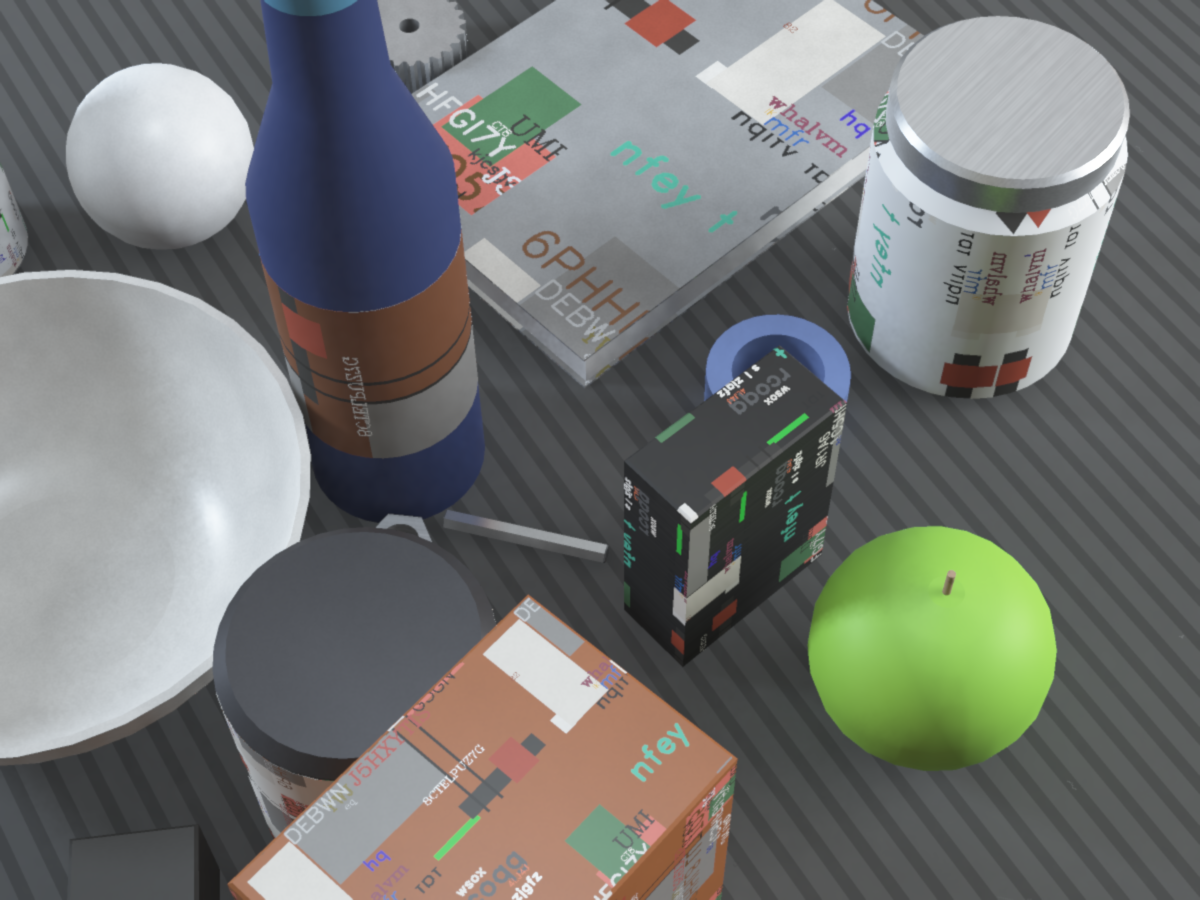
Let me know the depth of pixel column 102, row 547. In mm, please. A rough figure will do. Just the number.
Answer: 627
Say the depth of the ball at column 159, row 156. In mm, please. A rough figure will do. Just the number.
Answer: 653
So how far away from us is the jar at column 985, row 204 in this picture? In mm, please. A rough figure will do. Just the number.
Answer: 579
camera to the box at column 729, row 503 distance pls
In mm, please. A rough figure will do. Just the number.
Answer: 542
